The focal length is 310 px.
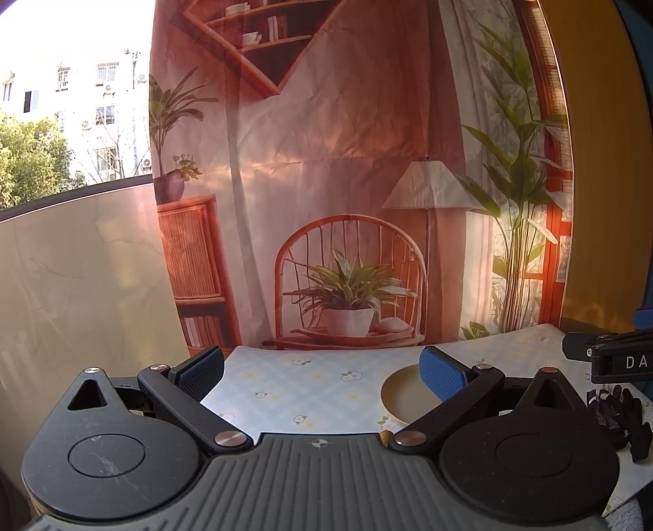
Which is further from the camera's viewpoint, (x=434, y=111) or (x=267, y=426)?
(x=434, y=111)

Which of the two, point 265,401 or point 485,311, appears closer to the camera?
point 265,401

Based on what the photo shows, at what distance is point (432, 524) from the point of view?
35mm

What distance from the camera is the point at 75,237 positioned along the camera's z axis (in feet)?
2.445

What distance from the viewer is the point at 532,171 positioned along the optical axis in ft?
2.160

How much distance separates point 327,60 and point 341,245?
19.19 inches

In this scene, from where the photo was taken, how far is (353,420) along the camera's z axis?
0.496m

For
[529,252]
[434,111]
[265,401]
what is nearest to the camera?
[265,401]

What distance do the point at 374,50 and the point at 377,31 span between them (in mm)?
66

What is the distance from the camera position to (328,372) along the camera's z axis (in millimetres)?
651

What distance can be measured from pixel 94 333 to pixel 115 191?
0.496 meters

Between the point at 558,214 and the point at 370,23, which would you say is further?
the point at 558,214

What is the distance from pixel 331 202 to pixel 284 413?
1.629 ft

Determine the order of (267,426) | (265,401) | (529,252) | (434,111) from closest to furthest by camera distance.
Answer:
(267,426)
(265,401)
(434,111)
(529,252)

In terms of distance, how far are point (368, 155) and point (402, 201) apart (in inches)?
5.51

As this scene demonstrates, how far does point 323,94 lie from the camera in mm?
656

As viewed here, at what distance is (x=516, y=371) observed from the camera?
53.8 cm

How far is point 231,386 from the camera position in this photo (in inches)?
24.36

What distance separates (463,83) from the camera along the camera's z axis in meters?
0.608

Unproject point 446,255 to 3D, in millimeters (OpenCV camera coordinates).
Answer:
(335, -53, 758)

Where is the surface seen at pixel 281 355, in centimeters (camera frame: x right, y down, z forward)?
(-9.6, 20.1, 73.9)

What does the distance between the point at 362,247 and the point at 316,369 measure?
323 millimetres

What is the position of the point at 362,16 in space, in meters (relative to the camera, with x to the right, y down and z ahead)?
(0.111, -0.674, 0.571)
